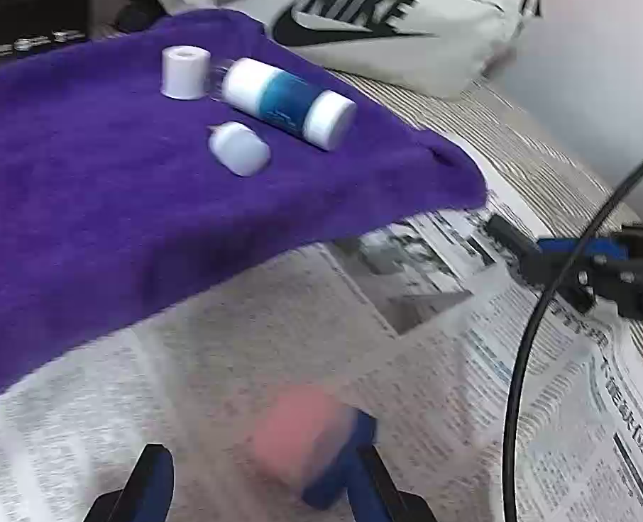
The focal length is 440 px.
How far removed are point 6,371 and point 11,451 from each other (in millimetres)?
29

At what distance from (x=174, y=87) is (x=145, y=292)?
0.591 feet

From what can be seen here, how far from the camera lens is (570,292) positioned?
0.23m

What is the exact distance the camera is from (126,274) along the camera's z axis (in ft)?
0.45

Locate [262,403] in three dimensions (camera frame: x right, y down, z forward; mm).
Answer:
(-21, 51, 150)

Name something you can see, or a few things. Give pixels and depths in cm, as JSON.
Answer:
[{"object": "newspaper", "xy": [53, 490], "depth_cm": 10.6}, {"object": "purple towel", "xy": [97, 206], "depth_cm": 18.8}, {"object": "small white cylinder", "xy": [184, 71], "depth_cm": 26.1}]

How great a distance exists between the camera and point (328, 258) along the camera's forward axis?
0.691 feet

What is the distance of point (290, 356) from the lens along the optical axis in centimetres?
16.7

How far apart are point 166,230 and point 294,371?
71mm

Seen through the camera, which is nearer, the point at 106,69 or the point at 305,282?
the point at 305,282

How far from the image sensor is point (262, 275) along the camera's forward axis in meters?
0.19

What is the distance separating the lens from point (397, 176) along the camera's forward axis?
0.22 m

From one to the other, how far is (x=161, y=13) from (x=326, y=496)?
17.72 inches

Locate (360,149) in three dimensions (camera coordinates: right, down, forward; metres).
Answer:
(0.026, -0.070, 0.266)

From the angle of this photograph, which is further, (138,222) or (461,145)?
(461,145)

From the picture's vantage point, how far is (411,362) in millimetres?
180

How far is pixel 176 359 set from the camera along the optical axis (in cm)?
15.3

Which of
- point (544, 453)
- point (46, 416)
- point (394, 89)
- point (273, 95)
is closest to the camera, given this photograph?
point (46, 416)
